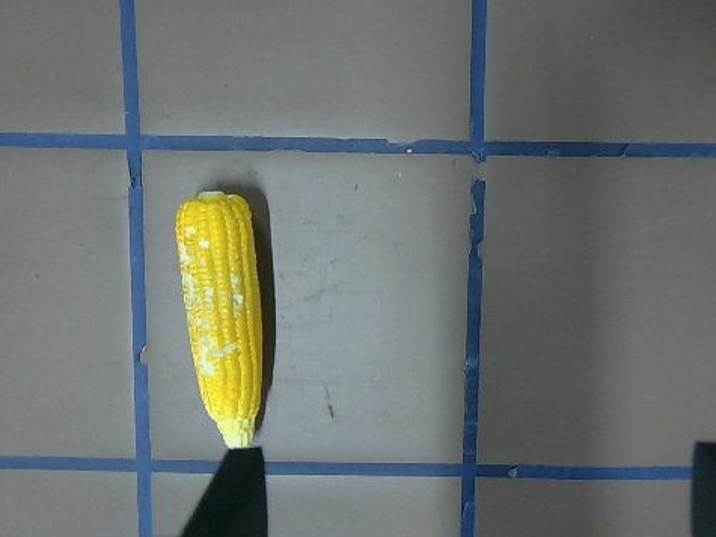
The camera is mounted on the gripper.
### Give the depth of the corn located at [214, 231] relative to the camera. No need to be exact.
The camera's distance to the corn comes out to 18 inches.

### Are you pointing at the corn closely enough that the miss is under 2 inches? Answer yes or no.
No

